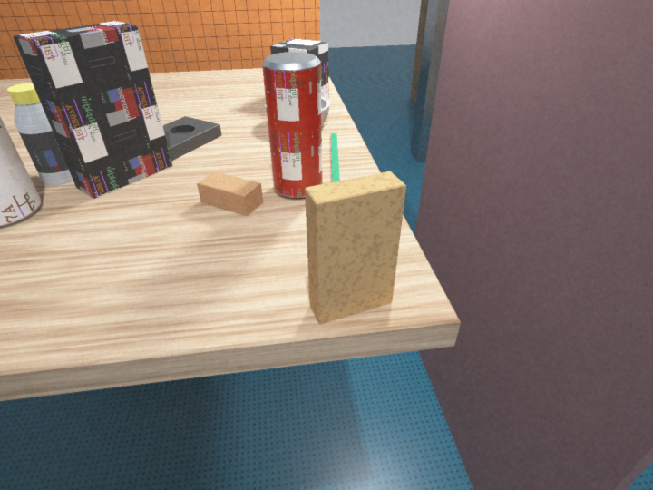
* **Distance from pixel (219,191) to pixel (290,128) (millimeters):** 94 millimeters
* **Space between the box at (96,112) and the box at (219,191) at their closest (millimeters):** 90 millimeters
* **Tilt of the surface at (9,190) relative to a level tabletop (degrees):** 90 degrees
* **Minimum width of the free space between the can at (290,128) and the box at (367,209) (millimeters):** 147 millimeters
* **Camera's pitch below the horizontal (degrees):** 37 degrees
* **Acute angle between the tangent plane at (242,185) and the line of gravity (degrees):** 90 degrees
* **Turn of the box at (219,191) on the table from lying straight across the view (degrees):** 27 degrees
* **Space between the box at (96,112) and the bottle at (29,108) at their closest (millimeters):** 18 millimeters
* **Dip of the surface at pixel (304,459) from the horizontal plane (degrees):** 0 degrees
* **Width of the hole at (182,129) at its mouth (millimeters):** 33 millimeters
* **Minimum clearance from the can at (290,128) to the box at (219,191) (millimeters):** 19 millimeters
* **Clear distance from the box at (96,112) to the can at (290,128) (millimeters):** 138 millimeters
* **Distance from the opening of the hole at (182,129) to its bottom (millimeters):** 8 millimeters
